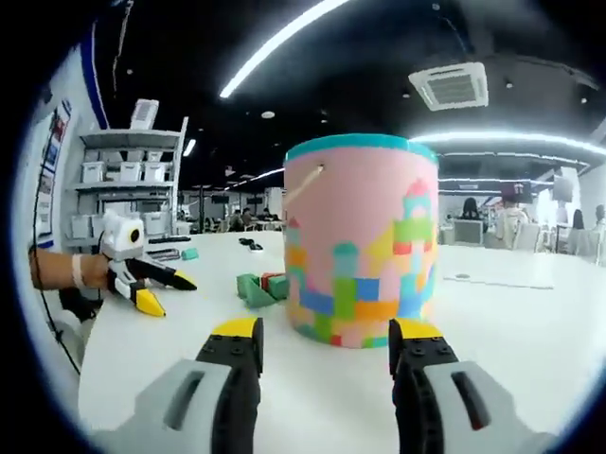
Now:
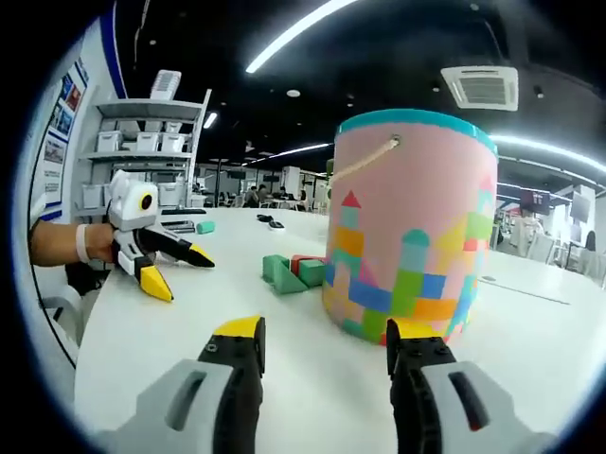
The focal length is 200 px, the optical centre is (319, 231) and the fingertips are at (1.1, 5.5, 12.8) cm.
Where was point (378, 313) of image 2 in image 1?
[325, 317]
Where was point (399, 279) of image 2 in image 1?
[336, 286]
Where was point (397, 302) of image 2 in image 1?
[339, 306]
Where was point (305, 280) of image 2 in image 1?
[273, 294]
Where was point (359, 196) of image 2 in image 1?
[298, 218]
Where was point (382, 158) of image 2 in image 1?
[312, 183]
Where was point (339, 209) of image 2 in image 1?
[287, 230]
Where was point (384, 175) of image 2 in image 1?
[316, 198]
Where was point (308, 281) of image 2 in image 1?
[276, 295]
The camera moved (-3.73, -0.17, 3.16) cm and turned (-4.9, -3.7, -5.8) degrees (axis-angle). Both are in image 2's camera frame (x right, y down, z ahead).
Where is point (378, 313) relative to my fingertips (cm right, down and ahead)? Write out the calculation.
Same point in image 1: (325, 317)
Lens distortion: too large to triangulate
Estimated depth ≈ 14.8 cm
Right of the camera ≈ 4.8 cm
Down from the camera ≈ 6.7 cm
Offset = (right, down, depth) - fingertips = (4.8, 6.7, 14.8) - (1.1, 5.5, 12.8) = (3.7, 1.2, 2.0) cm
Would closing now pinch that exact spot? no
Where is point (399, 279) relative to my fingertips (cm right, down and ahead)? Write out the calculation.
Same point in image 1: (336, 286)
Lens distortion: too large to triangulate
Estimated depth ≈ 13.8 cm
Right of the camera ≈ 5.9 cm
Down from the camera ≈ 3.6 cm
Offset = (right, down, depth) - fingertips = (5.9, 3.6, 13.8) - (1.1, 5.5, 12.8) = (4.8, -1.9, 1.0) cm
Would closing now pinch that exact spot? no
